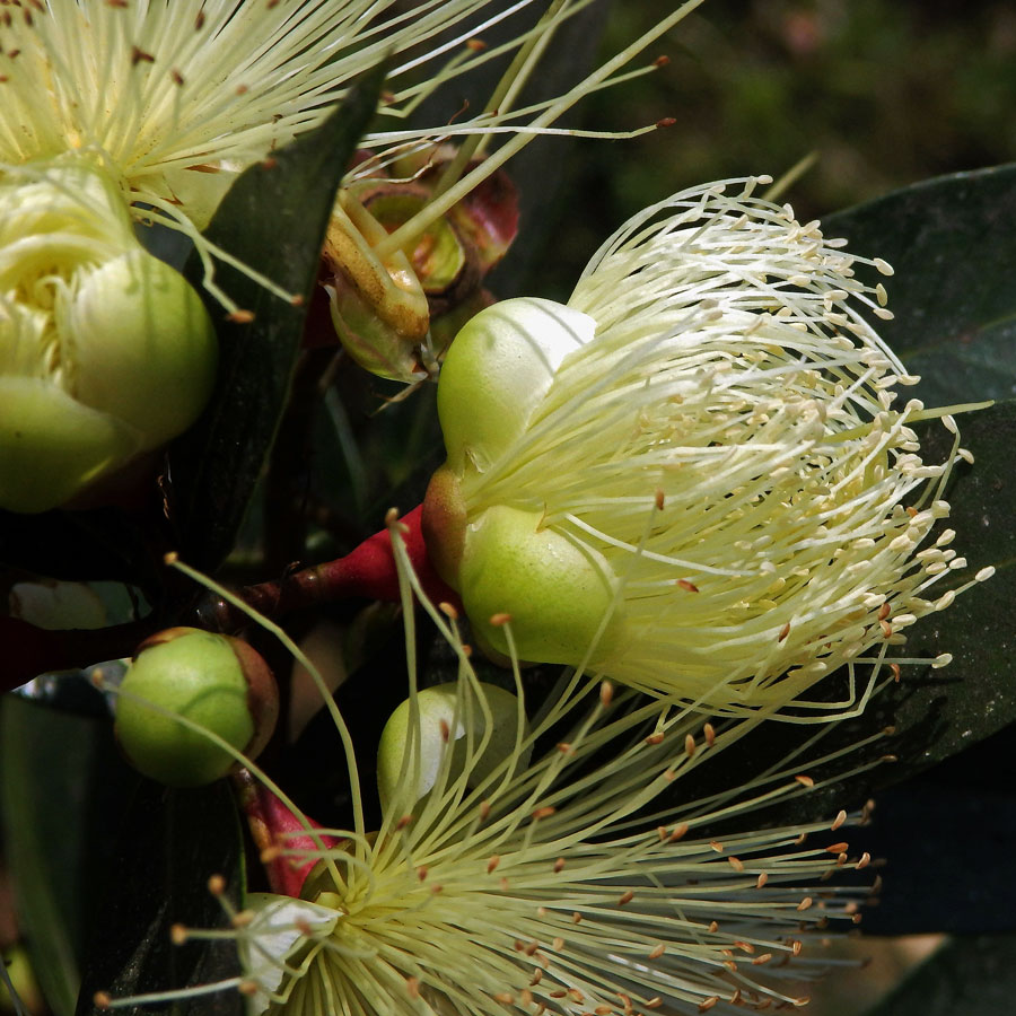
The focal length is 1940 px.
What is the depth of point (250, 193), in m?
0.117
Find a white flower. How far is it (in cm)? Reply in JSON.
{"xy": [697, 465], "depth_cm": 12.4}
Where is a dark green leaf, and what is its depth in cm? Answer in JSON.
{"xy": [272, 334], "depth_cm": 11.7}
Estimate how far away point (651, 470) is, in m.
0.126
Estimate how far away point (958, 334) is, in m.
0.161
